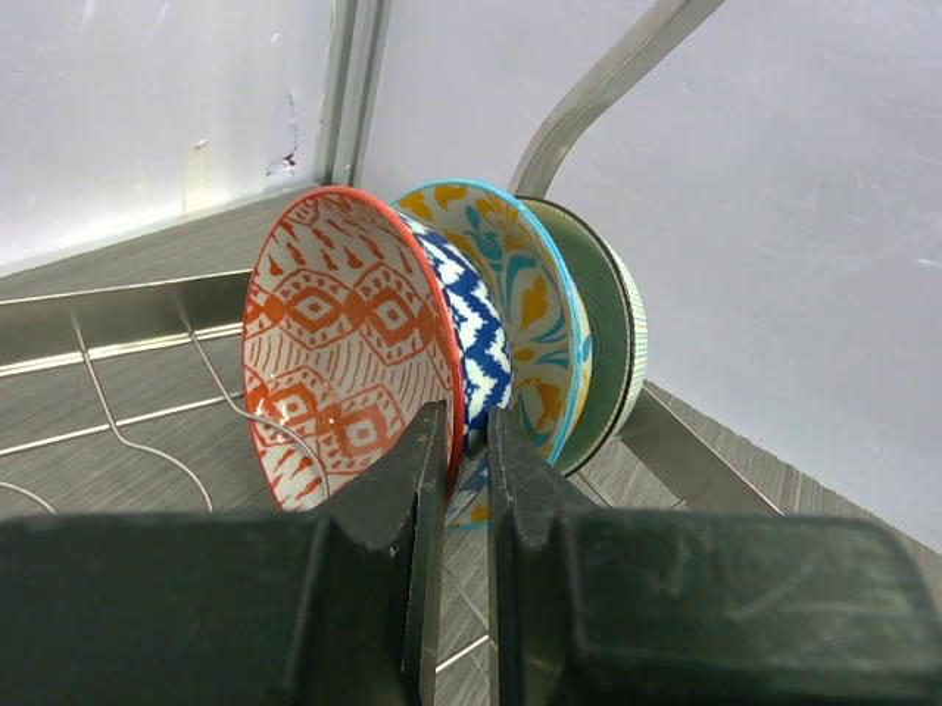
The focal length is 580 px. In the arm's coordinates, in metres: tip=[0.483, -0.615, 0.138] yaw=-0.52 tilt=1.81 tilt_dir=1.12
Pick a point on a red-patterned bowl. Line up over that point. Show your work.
Red-patterned bowl: at (348, 334)
Going straight down, the gripper lands at: (463, 421)
Gap right in the picture ≈ -0.038 m
Gap up in the picture ≈ 0.072 m
Picture right, in the arm's axes = (cos(yaw), sin(yaw)) = (cos(-0.52), sin(-0.52)) = (0.868, -0.497)
Picture up, in the arm's axes = (-sin(yaw), cos(yaw)) = (0.497, 0.868)
Move = gap right × picture right + gap up × picture up = -0.038 × (0.868, -0.497) + 0.072 × (0.497, 0.868) = (0.003, 0.081) m
Goal = tip + move = (0.483, -0.615) + (0.003, 0.081) = (0.486, -0.534) m
Length of the move = √(0.003² + 0.081²) = 0.081 m
Lined up before moving (within 0.02 m)? 0.081 ≥ 0.02, so no
